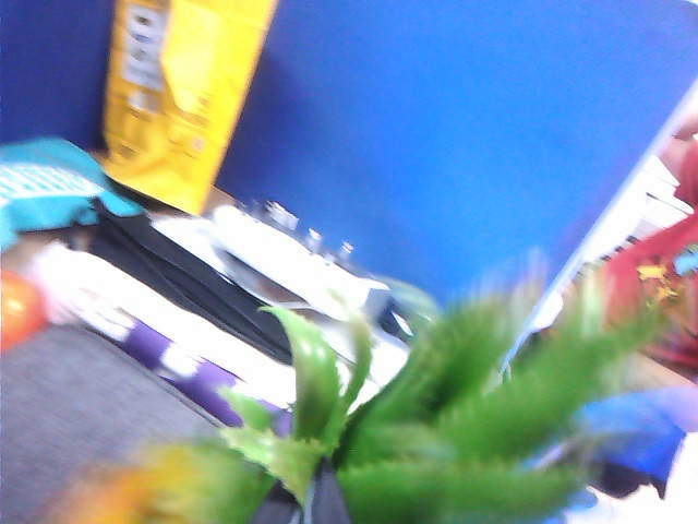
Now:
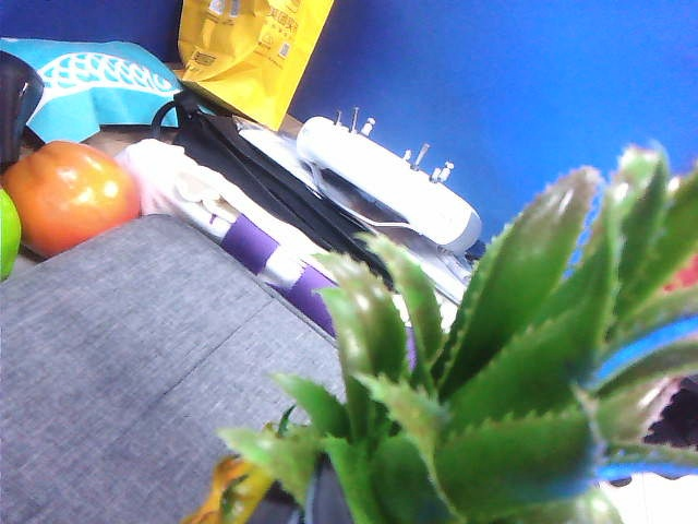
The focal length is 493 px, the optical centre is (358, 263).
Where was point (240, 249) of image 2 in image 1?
[139, 350]
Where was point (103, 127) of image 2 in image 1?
[21, 233]
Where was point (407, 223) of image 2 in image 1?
[308, 304]
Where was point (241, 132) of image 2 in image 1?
[156, 226]
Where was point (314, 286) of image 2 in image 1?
[210, 380]
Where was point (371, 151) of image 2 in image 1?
[274, 238]
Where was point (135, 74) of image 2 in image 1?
[53, 179]
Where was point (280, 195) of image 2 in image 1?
[187, 288]
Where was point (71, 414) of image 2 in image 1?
out of view
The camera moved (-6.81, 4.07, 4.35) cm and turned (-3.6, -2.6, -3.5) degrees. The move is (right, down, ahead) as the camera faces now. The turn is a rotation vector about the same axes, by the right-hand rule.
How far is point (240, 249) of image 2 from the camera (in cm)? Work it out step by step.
Match in image 1: (139, 350)
Lens distortion: small
Without the rotation = (139, 350) rotated by (3.6, 2.6, 3.5) degrees = (163, 305)
Parallax in x = 163 − 240 = -77 px
Pixels from centre = 163 − 358 = -195 px
Depth = (focal length × move right − pixels from centre × move ahead) ÷ parallax = (493 × (-6.81) − (-195) × 4.35) ÷ (-77) = (-3357.33 − (-848.25)) ÷ (-77) = -2509.08 ÷ (-77) = 32.6 cm
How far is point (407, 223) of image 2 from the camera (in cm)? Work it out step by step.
Match in image 1: (308, 304)
Lens distortion: small
Without the rotation = (308, 304) rotated by (3.6, 2.6, 3.5) degrees = (329, 270)
Parallax in x = 329 − 407 = -78 px
Pixels from centre = 329 − 358 = -29 px
Depth = (focal length × move right − pixels from centre × move ahead) ÷ parallax = (493 × (-6.81) − (-29) × 4.35) ÷ (-78) = (-3357.33 − (-126.15)) ÷ (-78) = -3231.18 ÷ (-78) = 41.4 cm
